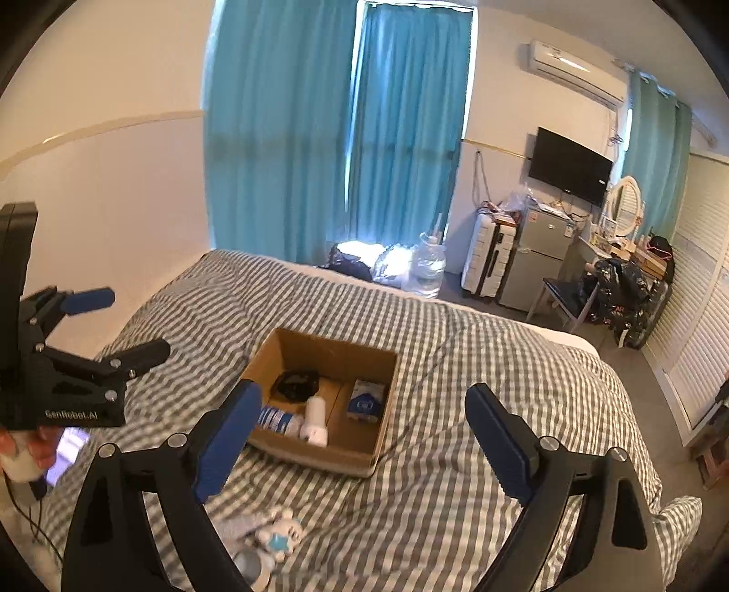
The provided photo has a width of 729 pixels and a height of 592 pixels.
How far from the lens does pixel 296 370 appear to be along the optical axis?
48.8 centimetres

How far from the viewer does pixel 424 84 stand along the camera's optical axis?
1.71 metres

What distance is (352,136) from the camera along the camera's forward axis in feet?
6.80

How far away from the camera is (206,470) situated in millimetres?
64

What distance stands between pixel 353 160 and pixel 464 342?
2.13 meters

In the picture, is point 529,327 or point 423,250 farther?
point 423,250

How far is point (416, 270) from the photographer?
1.80 m

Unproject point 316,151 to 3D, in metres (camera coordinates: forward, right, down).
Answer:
(1.691, -0.322, -1.046)

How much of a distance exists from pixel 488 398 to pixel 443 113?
2410 millimetres

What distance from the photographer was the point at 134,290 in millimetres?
671

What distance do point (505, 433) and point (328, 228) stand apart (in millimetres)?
2229

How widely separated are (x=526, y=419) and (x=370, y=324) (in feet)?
1.25

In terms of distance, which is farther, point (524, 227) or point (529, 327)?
point (524, 227)

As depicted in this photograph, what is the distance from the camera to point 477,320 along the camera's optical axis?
0.62 m

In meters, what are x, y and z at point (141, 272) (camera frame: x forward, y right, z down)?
(0.689, -0.712, -0.108)

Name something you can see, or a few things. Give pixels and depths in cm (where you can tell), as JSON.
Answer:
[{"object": "chair", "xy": [565, 296], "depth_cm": 141.5}, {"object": "white-and-blue plush toy", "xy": [277, 535], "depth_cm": 24.5}, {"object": "blue-labelled water bottle", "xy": [276, 419]}, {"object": "grey-checked duvet", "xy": [478, 357], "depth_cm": 50.5}, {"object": "blue-white tissue pack", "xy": [367, 400], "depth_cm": 45.4}, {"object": "white bottle", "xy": [315, 419], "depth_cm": 41.7}]

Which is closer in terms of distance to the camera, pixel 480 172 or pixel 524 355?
pixel 524 355

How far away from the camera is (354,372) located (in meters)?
0.49
